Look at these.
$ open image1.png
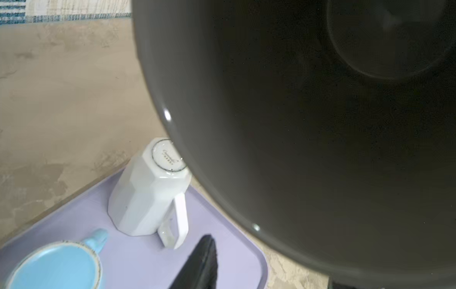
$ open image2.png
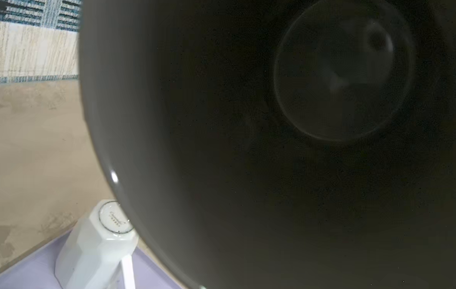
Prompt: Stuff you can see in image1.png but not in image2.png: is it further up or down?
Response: down

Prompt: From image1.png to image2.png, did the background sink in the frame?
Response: yes

